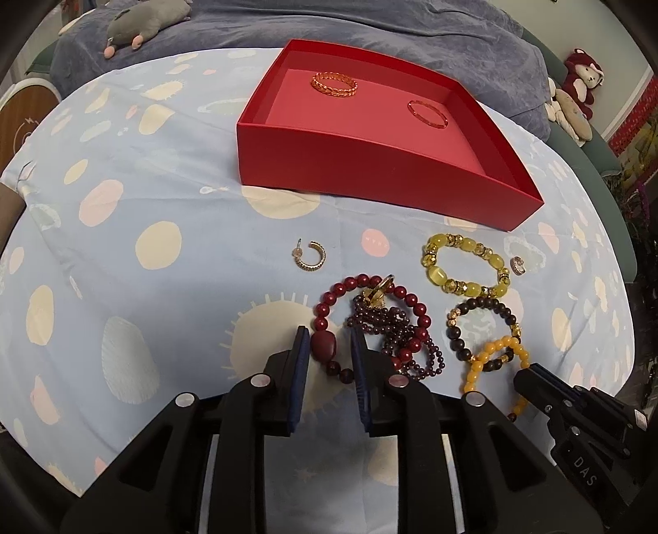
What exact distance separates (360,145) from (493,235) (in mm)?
147

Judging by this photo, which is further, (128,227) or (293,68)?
(293,68)

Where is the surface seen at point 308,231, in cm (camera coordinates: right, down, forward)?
(-1.3, -2.2, 15.3)

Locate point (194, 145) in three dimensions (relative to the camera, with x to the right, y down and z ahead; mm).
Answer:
(-110, -99, 168)

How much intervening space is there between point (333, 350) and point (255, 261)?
6.5 centimetres

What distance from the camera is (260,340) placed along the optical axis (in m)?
0.121

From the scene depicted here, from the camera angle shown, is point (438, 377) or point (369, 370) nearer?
point (369, 370)

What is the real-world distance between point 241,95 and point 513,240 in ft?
1.024

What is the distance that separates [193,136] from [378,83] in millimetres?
256

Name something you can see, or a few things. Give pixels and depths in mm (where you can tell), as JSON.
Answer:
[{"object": "gold hoop earring", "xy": [311, 256]}, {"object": "dark red bead bracelet", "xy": [370, 311]}, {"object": "dark brown bead bracelet", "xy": [483, 324]}, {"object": "thin red bangle", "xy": [427, 113]}, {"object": "yellow stone bracelet", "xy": [466, 265]}, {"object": "red box", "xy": [370, 164], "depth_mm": 140}]

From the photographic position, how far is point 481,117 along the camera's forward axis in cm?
22.4

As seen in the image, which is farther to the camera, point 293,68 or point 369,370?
point 293,68

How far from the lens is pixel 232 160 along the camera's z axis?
16.6 centimetres

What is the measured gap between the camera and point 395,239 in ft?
0.534

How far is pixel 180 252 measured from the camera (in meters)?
0.131

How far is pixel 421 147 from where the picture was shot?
8.71 inches

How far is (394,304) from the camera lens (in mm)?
143

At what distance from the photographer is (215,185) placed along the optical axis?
0.505ft
